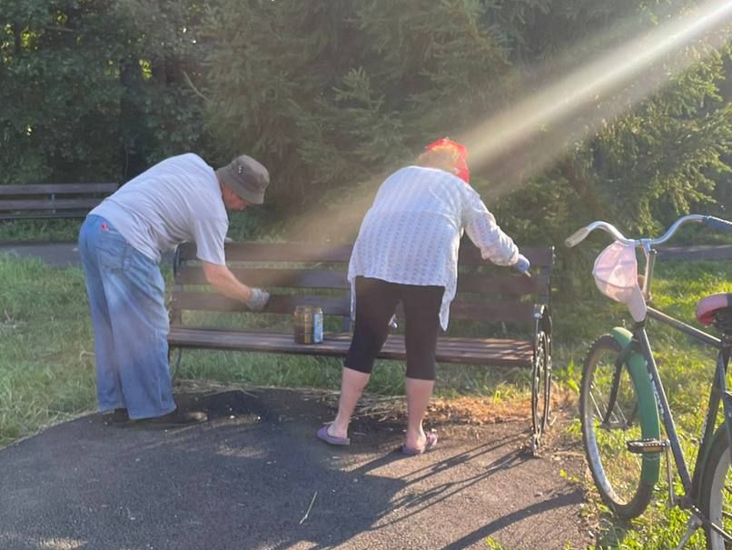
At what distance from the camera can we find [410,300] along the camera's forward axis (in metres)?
4.50

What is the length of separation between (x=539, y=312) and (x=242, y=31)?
13.5ft

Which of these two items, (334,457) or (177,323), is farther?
(177,323)

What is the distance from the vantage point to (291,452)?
184 inches

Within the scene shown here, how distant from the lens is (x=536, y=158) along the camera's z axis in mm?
7360

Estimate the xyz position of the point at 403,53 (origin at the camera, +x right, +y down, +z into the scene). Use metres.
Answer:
(0.30, -1.79, 7.27)

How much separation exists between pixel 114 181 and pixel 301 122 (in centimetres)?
1189

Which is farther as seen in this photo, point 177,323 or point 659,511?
point 177,323

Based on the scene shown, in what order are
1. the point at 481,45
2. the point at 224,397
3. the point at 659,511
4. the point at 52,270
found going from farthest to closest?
the point at 52,270 > the point at 481,45 > the point at 224,397 > the point at 659,511

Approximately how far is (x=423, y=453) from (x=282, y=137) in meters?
3.97

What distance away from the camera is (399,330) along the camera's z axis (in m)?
6.95

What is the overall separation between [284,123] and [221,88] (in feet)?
2.04

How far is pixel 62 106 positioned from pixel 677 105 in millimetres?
12337

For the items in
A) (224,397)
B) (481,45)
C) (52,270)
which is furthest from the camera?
(52,270)

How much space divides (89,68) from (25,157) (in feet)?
8.33

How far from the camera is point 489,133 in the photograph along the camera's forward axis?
729cm

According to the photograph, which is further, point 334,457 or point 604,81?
point 604,81

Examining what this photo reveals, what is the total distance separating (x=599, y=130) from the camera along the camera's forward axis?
742cm

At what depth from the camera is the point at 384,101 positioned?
24.6 ft

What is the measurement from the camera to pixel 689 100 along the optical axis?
7.30 m

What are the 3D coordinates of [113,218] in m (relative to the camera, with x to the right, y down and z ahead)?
(-1.34, -0.30, 4.71)

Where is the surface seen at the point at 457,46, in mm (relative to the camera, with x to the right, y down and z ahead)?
(684, -1711, 6755)

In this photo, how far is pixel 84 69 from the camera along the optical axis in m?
15.9
